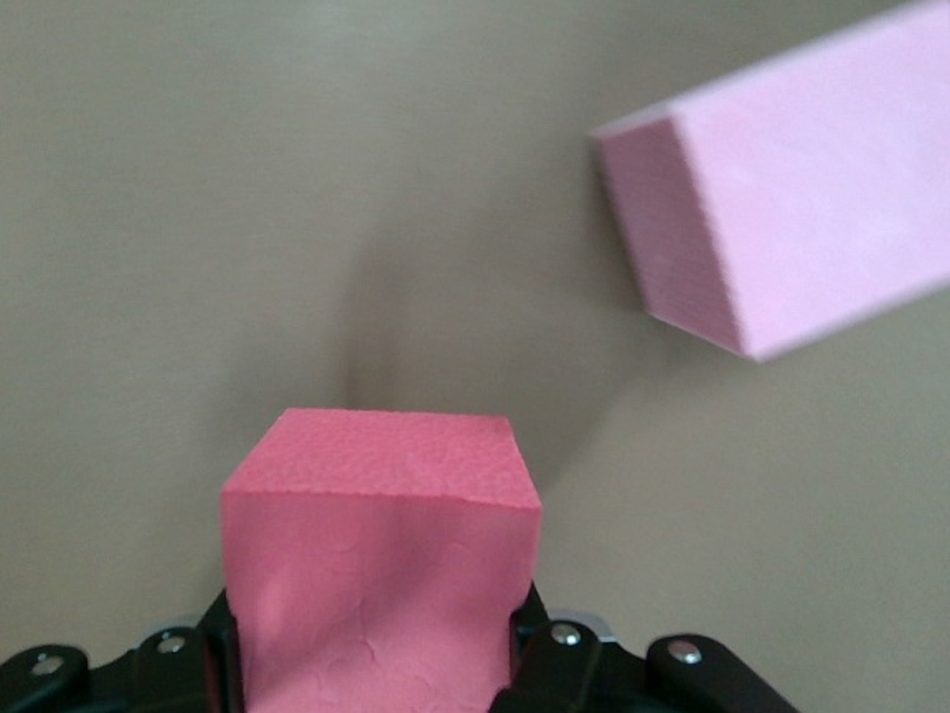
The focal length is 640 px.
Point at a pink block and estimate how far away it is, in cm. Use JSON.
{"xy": [782, 192], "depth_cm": 13.3}
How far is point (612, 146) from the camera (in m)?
0.181
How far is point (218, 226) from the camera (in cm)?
19.3
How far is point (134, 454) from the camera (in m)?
0.205
